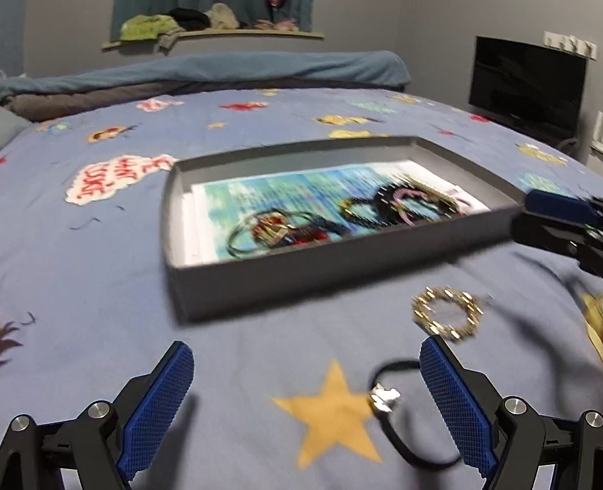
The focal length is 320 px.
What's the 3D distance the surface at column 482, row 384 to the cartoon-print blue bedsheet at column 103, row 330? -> 18 centimeters
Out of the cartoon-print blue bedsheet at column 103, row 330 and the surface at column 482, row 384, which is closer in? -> the surface at column 482, row 384
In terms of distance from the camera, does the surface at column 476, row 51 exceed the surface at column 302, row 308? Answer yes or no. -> yes
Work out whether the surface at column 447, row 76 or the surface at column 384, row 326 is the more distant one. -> the surface at column 447, row 76
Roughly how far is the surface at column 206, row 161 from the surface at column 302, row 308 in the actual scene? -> 20 centimeters
